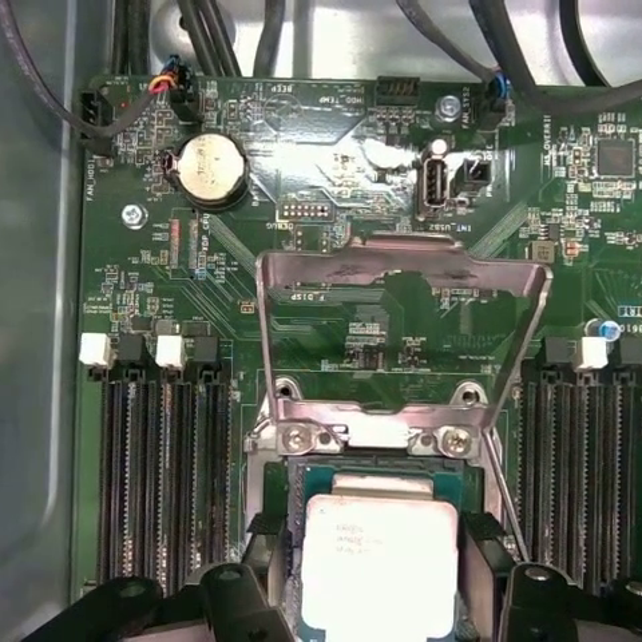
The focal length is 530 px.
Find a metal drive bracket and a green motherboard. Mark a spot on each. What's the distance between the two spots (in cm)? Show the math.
Metal drive bracket: at (439, 257), depth ≈ 16.0 cm
Green motherboard: at (641, 201), depth ≈ 16.4 cm
Gap across the image ≈ 6.7 cm
Depth gap = 16.4 - 16.0 = 0.4 cm
Total distance = √(gap across the image² + depth gap²) = √(6.7² + 0.4²) = 6.7 cm
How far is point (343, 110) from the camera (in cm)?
16.4
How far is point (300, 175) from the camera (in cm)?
16.3
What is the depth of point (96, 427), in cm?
15.9
